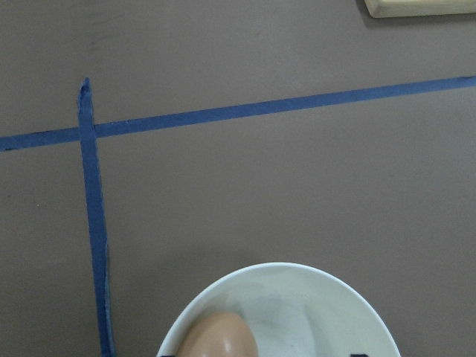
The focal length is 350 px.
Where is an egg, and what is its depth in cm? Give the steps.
Location: (216, 336)
Edges: (187, 334), (252, 334)
Size in the image = 252 − 187 = 65 px
Actual size ≈ 3.4 cm
Distance = focal length × actual size / size in the image = 350 × 3.4 / 65 = 18.3 cm
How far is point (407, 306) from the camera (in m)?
0.223
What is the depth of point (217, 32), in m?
0.271
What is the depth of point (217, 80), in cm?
25.7
